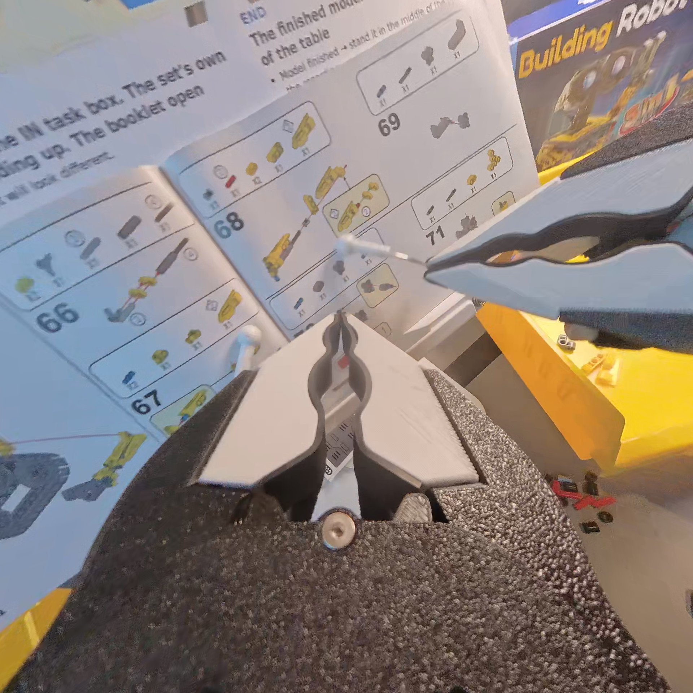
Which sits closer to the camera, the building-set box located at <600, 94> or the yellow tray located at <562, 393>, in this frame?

yellow tray

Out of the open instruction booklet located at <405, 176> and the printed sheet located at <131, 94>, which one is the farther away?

open instruction booklet

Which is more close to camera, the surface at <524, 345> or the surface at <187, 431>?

surface at <187, 431>

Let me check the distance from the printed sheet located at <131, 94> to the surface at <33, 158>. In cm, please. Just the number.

4.1

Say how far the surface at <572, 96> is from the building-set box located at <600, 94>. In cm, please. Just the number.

3.2

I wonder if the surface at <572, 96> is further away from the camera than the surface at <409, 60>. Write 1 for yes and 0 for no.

1

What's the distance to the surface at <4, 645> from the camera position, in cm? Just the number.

21.6

